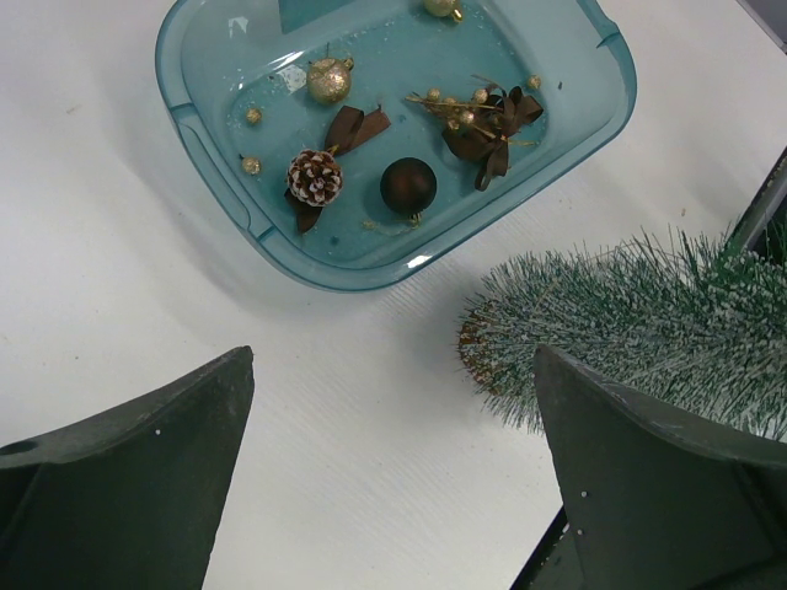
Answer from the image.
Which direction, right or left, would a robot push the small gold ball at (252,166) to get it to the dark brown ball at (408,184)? right
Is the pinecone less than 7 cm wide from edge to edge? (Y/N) Y
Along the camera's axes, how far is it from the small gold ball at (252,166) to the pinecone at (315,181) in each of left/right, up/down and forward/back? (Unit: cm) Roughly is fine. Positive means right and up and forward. [+5, -2, -2]
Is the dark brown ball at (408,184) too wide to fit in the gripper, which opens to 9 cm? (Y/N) N
